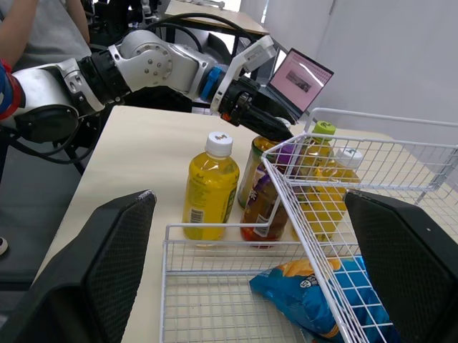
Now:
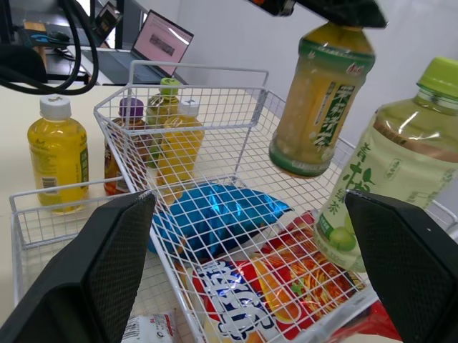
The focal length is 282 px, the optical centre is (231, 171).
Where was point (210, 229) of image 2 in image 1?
[369, 317]
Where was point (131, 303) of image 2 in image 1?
on the gripper
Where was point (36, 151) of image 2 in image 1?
[194, 184]
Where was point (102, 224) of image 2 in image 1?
on the gripper
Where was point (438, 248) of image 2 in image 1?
on the gripper
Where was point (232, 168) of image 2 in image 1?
hidden
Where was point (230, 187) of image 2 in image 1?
hidden
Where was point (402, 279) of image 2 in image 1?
on the gripper
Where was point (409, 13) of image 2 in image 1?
out of view
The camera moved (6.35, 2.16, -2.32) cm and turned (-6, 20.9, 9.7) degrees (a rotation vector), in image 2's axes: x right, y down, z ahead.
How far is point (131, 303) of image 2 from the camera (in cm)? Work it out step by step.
In image 1: it moves with the camera, so can't triangulate
Depth by eye ≈ 7.8 cm
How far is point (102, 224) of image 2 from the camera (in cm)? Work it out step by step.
In image 1: it moves with the camera, so can't triangulate
Depth by eye ≈ 6.9 cm
